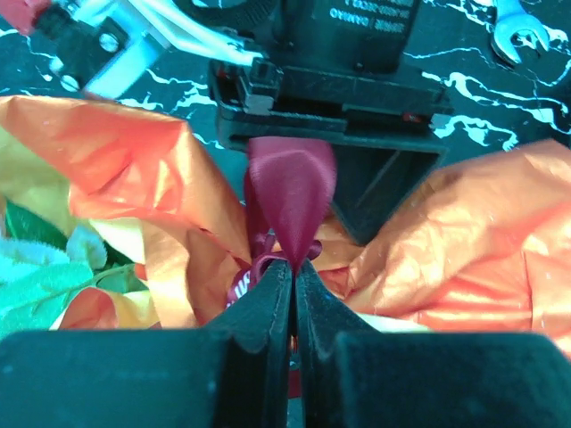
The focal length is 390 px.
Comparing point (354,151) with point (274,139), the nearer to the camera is point (274,139).
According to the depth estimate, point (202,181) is 18 centimeters from the camera.
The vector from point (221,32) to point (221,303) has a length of 12 centimeters.
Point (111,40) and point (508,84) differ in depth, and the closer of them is point (111,40).
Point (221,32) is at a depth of 14 centimeters.
